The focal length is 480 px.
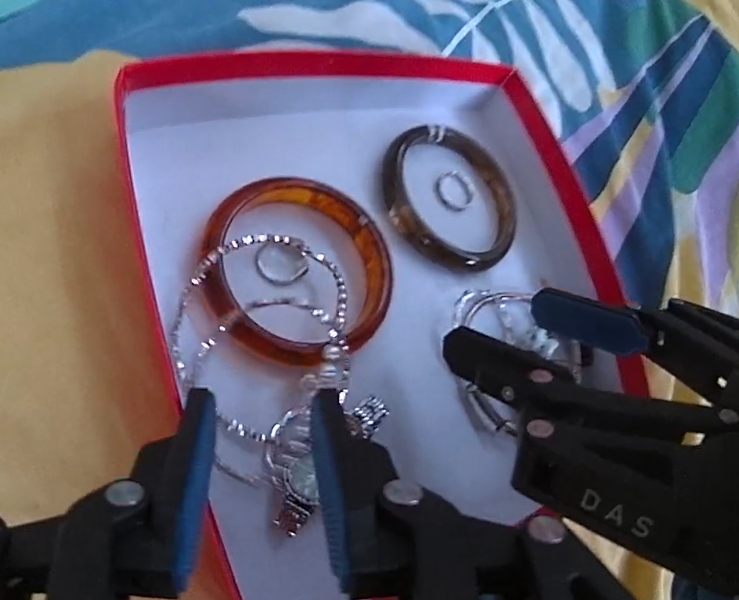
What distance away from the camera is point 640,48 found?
33.6cm

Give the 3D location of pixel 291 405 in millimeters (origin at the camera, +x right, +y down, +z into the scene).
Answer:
(-27, 38, 168)

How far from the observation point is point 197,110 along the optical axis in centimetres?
17.7

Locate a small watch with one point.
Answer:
[297,485]

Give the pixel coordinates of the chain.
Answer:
[246,242]

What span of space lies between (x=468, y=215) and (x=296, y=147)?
8.9 centimetres

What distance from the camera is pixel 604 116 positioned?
304 mm

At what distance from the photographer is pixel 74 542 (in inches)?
2.29

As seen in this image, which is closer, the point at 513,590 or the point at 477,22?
the point at 513,590

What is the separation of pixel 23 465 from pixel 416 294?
16.6 cm

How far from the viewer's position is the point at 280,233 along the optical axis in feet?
0.609

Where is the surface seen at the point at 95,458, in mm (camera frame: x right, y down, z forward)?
(-88, 55, 134)

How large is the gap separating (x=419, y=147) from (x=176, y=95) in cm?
11.9

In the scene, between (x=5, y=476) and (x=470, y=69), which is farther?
(x=470, y=69)

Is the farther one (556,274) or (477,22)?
(477,22)

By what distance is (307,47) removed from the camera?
20.5cm

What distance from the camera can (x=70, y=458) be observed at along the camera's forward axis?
131 millimetres

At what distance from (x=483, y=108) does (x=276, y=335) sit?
178 mm

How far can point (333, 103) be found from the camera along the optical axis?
20.8 cm
